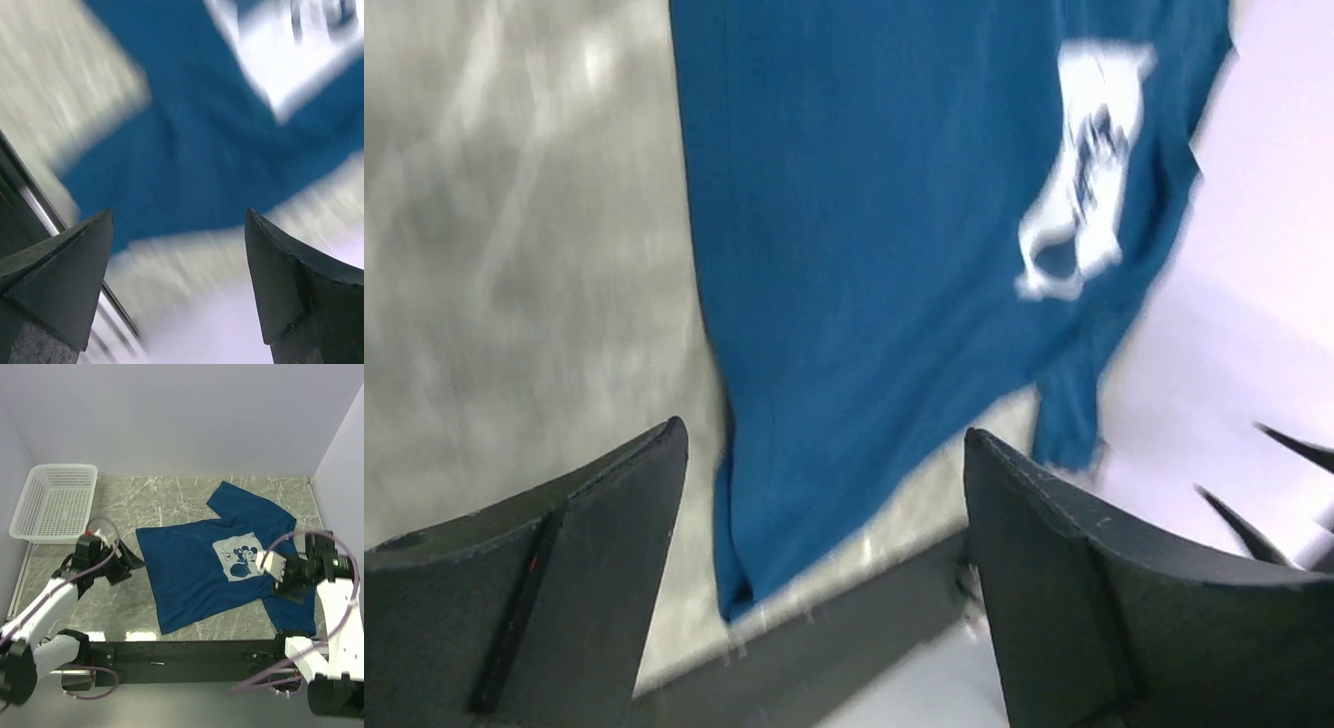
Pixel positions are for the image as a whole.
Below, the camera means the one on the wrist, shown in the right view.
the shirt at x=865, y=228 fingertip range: 5.6 inches
